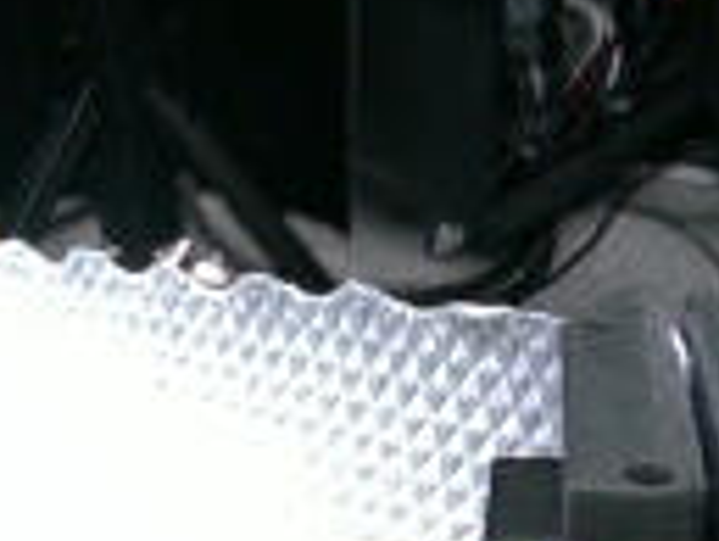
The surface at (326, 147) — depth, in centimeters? 176.6 cm.
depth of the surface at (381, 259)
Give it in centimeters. 170.7 cm.
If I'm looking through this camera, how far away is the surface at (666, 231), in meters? 1.776 m.
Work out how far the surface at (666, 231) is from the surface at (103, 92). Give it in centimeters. 80.9 cm.
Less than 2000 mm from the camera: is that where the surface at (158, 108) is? Yes.
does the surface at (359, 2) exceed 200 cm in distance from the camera No.
